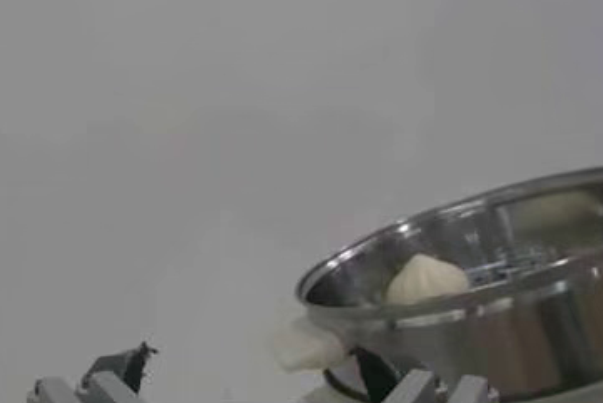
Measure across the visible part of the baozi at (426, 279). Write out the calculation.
Physical span ≈ 6.3 cm
Endpoints: (395, 279), (466, 279)
Apparent span = 466 - 395 = 71 px
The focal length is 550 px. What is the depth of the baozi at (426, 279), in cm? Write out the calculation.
Distance from the camera = focal length × physical span / apparent span = 550 × 6.3 / 71 = 48.8 cm
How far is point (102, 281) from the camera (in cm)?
70.1
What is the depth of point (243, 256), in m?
0.71
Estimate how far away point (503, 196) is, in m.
0.53
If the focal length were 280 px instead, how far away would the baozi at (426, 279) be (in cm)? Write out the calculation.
Distance from the camera = focal length × physical span / apparent span = 280 × 6.3 / 71 = 24.8 cm
